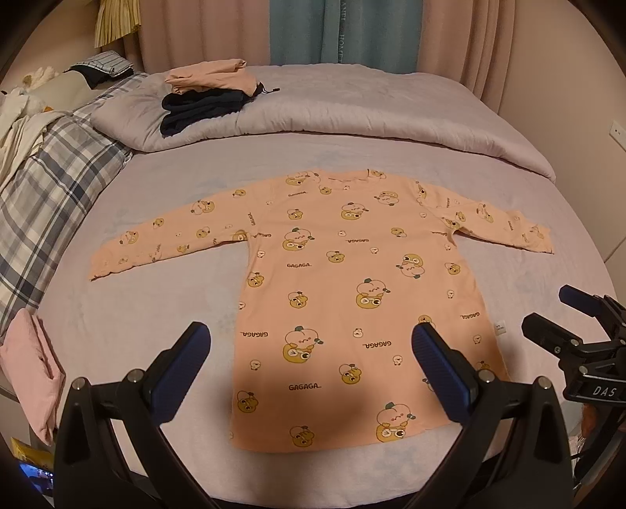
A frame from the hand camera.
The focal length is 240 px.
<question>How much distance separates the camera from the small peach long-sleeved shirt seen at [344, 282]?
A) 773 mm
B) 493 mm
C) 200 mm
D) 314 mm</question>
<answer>D) 314 mm</answer>
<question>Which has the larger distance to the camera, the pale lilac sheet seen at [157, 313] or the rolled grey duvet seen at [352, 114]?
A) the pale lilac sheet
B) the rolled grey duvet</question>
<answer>B) the rolled grey duvet</answer>
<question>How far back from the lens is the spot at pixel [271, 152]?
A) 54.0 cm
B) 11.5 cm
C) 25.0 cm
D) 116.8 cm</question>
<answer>A) 54.0 cm</answer>
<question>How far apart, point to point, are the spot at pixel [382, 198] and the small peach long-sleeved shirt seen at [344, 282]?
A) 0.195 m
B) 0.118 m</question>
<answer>A) 0.195 m</answer>
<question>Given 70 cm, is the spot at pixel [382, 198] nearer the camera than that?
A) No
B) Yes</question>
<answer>B) Yes</answer>
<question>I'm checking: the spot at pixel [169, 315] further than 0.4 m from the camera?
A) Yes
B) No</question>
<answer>B) No</answer>
